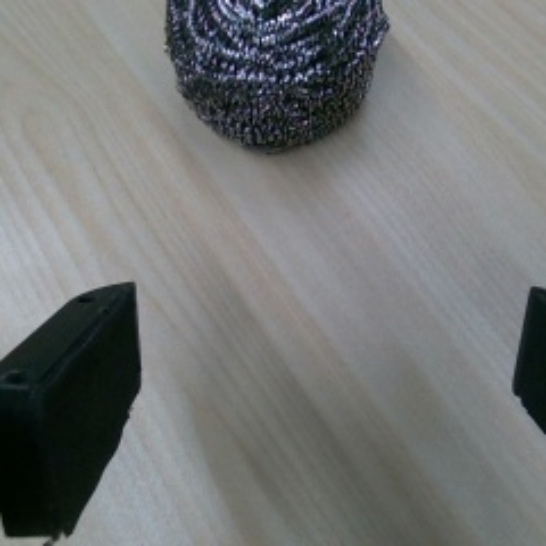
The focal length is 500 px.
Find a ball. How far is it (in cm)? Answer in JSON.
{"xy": [276, 60], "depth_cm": 11.7}
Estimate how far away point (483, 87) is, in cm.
15.4
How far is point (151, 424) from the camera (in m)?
0.134
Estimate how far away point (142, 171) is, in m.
0.152
